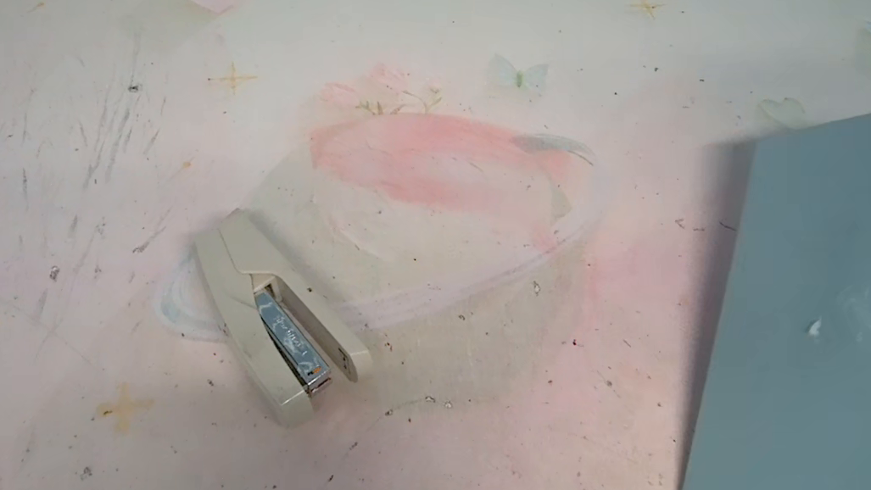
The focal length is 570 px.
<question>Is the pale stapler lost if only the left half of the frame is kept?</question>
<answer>No</answer>
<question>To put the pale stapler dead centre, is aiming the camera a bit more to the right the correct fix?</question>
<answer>No</answer>
